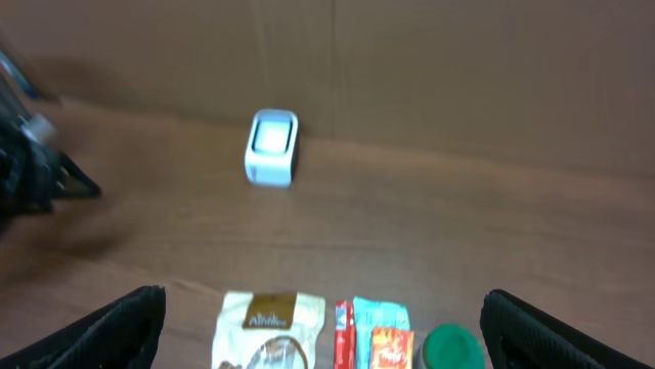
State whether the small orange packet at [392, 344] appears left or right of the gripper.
Relative to the gripper, the small orange packet at [392, 344] is on the right.
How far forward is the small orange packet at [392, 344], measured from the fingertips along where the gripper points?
Looking down the gripper's axis, the fingertips are behind the small orange packet at [392, 344] by 225 millimeters.
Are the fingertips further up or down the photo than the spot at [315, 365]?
In the photo, the fingertips appear further up.
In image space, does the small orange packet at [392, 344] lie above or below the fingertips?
The small orange packet at [392, 344] appears below the fingertips in the image.
